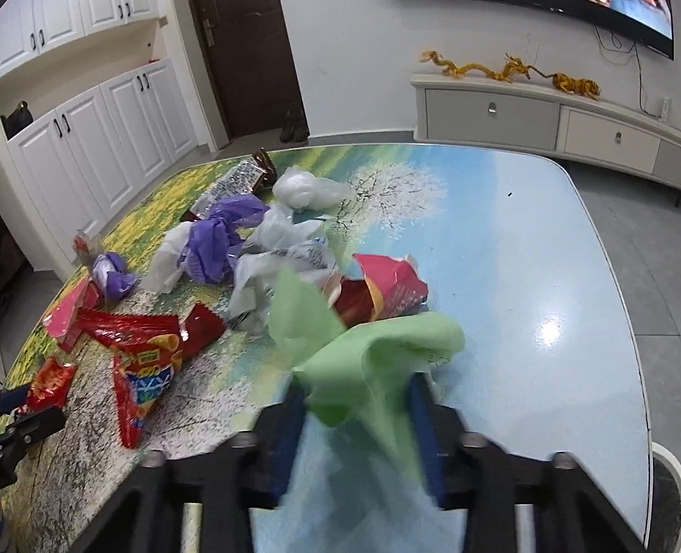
Question: How far is the spot at pixel [155, 360] away from the spot at pixel [334, 62], in millimetres? No need to be exact. Just the number.
Answer: 1624

Question: Estimate the extra distance from the camera to the spot at pixel [231, 253] compared with the spot at pixel [155, 360]. Use millimetres. No need to be exact. Just the number.
Answer: 63

Question: Report the depth value at the spot at pixel [168, 280]. Use millimetres. No need to be exact. Just the number.
Answer: 220

Question: Is the spot at pixel [541, 137] less than 800 millimeters from the camera? Write 1 for yes and 0 for no.
Answer: 0

Question: How far apart, point to point, are the spot at pixel [231, 253] and the spot at pixel [100, 350], in millimetres? No need to be exact. Just the number.
Answer: 147

Question: Check whether the spot at pixel [334, 62] lies at a greater depth than the spot at pixel [582, 293]. Write 1 for yes and 0 for no.
Answer: 1

Question: Depth estimate for the spot at pixel [100, 350], please. Use millimetres. No need to be exact. Just the number.
Answer: 195

